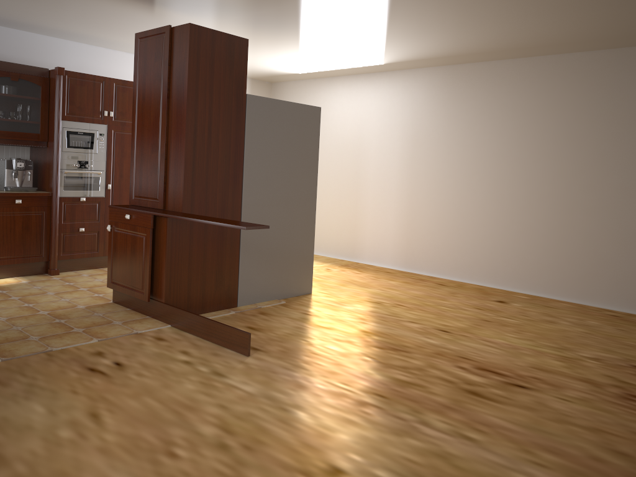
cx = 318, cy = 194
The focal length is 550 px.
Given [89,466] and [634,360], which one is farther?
[634,360]

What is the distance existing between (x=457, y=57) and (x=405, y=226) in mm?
2074

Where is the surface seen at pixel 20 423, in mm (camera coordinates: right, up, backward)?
(-1295, -999, -2392)

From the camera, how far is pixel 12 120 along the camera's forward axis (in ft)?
17.1

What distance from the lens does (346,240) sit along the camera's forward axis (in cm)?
732

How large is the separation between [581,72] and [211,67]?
11.8ft

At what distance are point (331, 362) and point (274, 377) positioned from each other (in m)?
0.44

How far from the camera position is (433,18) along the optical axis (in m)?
4.49

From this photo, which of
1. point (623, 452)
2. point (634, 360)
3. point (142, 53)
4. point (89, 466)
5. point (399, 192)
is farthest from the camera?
point (399, 192)

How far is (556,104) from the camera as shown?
5.52 m

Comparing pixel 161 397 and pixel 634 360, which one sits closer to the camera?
pixel 161 397

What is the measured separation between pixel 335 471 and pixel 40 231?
4300 mm

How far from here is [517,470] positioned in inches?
87.1

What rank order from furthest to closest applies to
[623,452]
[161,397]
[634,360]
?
1. [634,360]
2. [161,397]
3. [623,452]

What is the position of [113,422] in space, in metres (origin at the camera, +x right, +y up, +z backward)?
(-0.91, -1.02, -2.45)

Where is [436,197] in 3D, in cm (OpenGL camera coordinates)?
(139, -3, -642)

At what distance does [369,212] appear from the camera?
7067mm

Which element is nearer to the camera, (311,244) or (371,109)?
(311,244)

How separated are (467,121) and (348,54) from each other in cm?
153

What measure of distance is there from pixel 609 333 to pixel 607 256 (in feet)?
3.63

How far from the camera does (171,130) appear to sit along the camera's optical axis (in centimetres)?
416

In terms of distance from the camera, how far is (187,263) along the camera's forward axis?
13.6 feet

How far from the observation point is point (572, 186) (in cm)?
542
